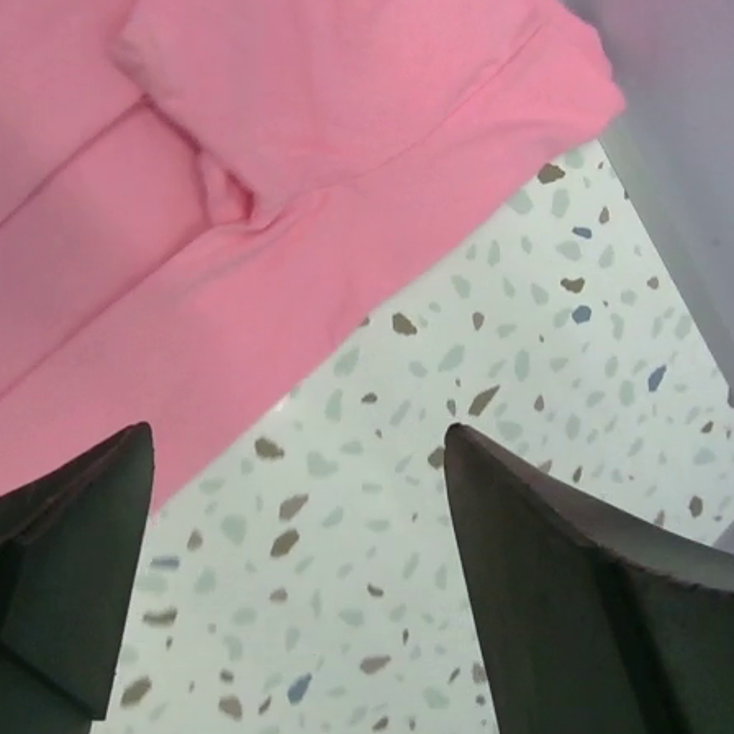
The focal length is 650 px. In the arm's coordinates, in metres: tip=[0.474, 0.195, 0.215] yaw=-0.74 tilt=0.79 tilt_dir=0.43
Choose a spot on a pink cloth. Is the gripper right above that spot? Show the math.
Pink cloth: at (84, 197)
Spot straight below the gripper: (158, 339)
Gap right in the picture ≈ -0.033 m
Gap up in the picture ≈ 0.070 m
Picture right, in the arm's axes = (cos(yaw), sin(yaw)) = (cos(-0.74), sin(-0.74)) = (0.738, -0.674)
Picture up, in the arm's axes = (-sin(yaw), cos(yaw)) = (0.674, 0.738)
Move = gap right * picture right + gap up * picture up = -0.033 * (0.738, -0.674) + 0.070 * (0.674, 0.738) = (0.023, 0.074) m
Target = tip + move = (0.474, 0.195) + (0.023, 0.074) = (0.497, 0.269) m
Length of the move = sqrt(0.023^2 + 0.074^2) = 0.077 m
Lined up (within 0.02 m)? 0.077 >= 0.02, so no
